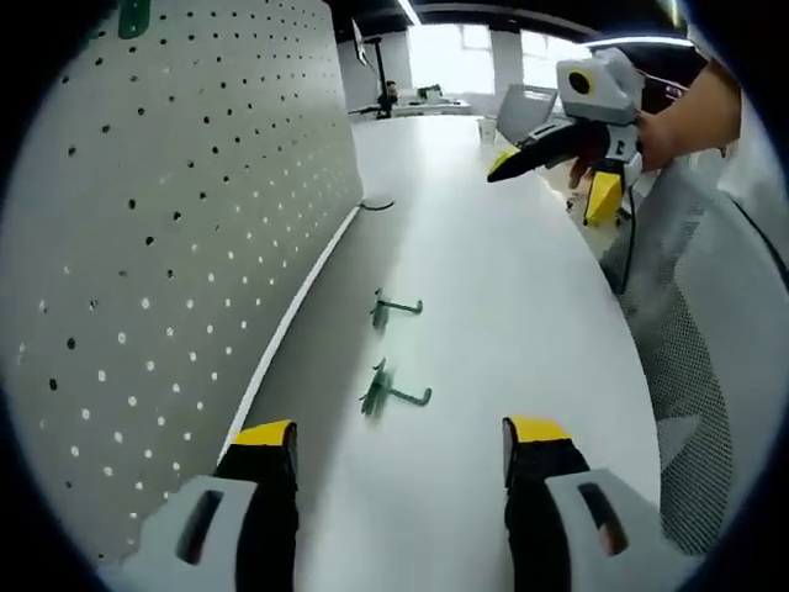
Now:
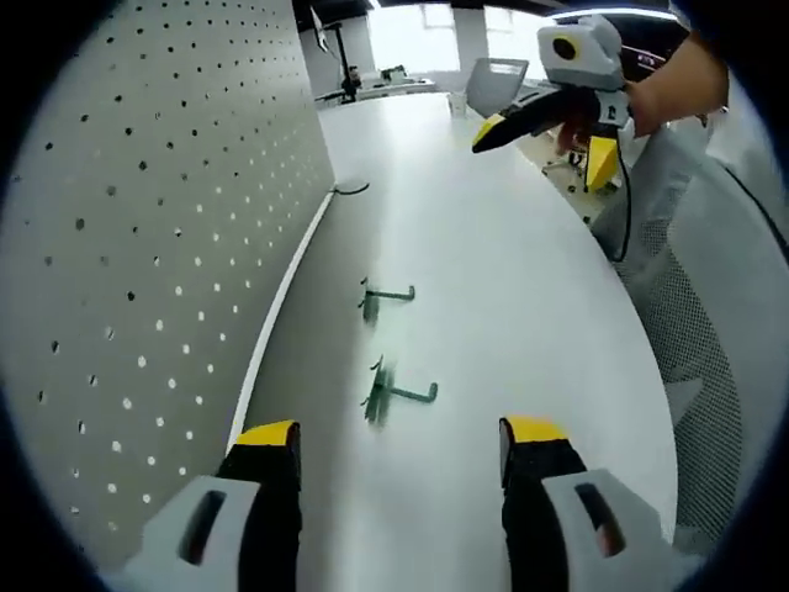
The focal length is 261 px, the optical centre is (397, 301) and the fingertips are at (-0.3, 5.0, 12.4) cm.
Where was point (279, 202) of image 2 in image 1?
[308, 212]
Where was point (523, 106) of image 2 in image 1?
[539, 139]
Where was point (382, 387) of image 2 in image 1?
[381, 386]
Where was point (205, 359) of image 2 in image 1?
[210, 367]
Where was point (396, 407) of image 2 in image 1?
[392, 406]
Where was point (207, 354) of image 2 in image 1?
[213, 363]
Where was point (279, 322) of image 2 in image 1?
[289, 334]
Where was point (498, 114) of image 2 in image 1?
[515, 145]
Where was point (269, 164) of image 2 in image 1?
[302, 174]
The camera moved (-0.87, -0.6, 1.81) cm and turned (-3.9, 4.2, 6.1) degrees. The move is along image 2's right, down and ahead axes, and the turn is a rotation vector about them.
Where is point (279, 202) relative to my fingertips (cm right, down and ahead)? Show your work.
Match in image 1: (308, 212)
Lens distortion: too large to triangulate
Depth ≈ 23.5 cm
Right of the camera ≈ -12.2 cm
Down from the camera ≈ -10.1 cm
Offset = (right, down, depth) - fingertips = (-12.2, -10.1, 23.5) - (-0.3, 5.0, 12.4) = (-11.9, -15.1, 11.1) cm
Would the fingertips close on that exact spot? no
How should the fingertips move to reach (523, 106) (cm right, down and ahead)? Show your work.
Match in image 1: (539, 139)
Lens distortion: too large to triangulate
Depth ≈ 16.7 cm
Right of the camera ≈ 11.4 cm
Down from the camera ≈ -17.7 cm
Offset = (right, down, depth) - fingertips = (11.4, -17.7, 16.7) - (-0.3, 5.0, 12.4) = (11.7, -22.7, 4.3) cm
Would the fingertips close on that exact spot? no
